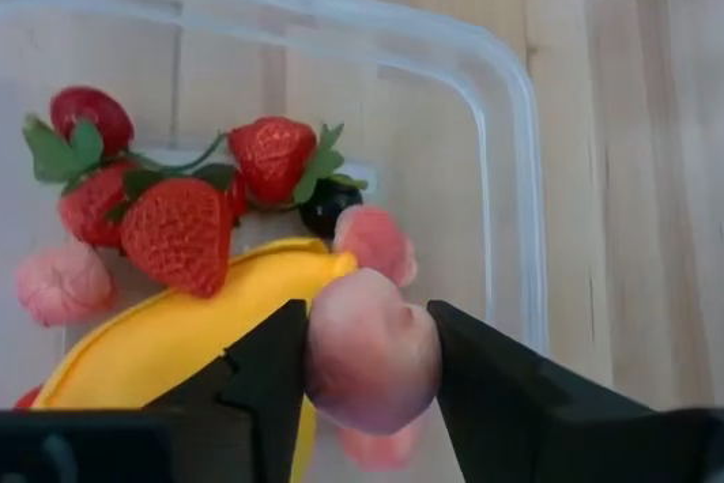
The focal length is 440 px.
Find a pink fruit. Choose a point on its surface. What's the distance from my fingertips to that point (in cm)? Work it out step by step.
Where the fingertips would meet: at (367, 321), depth ≈ 11.0 cm
Pink fruit: at (372, 350), depth ≈ 8.7 cm
Forward = object depth - fingertip depth = 8.7 - 11.0 = -2.3 cm
Right of the fingertips ≈ -0.1 cm
Down from the fingertips ≈ 0.2 cm
Total distance = √(forward² + right² + down²) = √((-2.3)² + (-0.1)² + 0.2²) = 2.3 cm
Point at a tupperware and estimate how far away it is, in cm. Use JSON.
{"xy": [506, 197], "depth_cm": 19.8}
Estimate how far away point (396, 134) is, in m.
0.182
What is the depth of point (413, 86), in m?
0.188
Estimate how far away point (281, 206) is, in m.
0.161
